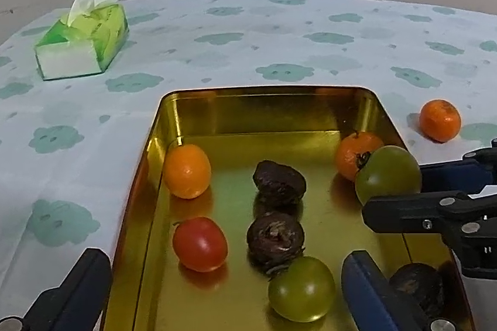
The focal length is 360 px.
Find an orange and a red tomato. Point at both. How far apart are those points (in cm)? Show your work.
Orange: pixel (185, 163), depth ≈ 24.8 cm
Red tomato: pixel (198, 242), depth ≈ 20.4 cm
Offset across the image ≈ 4.6 cm
Depth offset = 24.8 - 20.4 = 4.4 cm
Distance = √(offset across the image² + depth offset²) = √(4.6² + 4.4²) = 6.4 cm
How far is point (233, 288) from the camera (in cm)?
20.6
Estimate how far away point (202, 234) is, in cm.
20.6
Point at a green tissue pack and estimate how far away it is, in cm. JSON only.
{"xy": [88, 34], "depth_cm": 41.3}
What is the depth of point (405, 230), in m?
0.144
